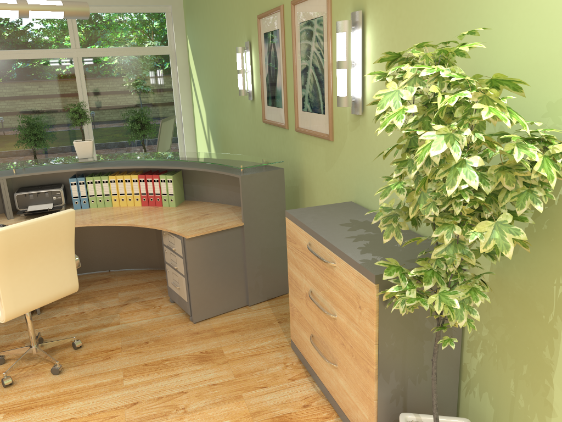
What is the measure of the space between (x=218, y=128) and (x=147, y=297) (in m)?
3.40

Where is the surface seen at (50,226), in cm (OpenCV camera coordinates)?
(-138, 9, 290)

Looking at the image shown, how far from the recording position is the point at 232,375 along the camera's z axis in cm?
305

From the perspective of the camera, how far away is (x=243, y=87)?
501 cm

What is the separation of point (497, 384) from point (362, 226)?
99 cm

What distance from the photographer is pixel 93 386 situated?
9.83 ft

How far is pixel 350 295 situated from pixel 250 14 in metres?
3.50

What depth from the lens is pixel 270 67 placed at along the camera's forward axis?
445cm

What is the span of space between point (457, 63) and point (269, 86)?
8.68ft

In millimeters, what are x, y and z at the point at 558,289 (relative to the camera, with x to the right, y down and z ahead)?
(995, 281, 1746)

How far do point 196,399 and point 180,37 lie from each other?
7191mm

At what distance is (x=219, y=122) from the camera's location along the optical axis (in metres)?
6.88

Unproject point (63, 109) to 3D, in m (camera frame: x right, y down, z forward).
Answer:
(-3.73, -1.75, 8.35)

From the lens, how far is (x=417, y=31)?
7.63 feet

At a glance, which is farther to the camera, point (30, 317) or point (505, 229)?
point (30, 317)

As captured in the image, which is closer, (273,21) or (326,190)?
(326,190)

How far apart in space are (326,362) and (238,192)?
6.32ft

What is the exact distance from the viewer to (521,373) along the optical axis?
6.46 feet

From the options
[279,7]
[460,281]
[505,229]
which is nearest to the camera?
[505,229]

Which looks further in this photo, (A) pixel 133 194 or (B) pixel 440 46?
(A) pixel 133 194

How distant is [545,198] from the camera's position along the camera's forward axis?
1545mm

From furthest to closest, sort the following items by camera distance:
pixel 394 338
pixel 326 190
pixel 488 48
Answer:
pixel 326 190 → pixel 394 338 → pixel 488 48

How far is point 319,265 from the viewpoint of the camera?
8.60ft
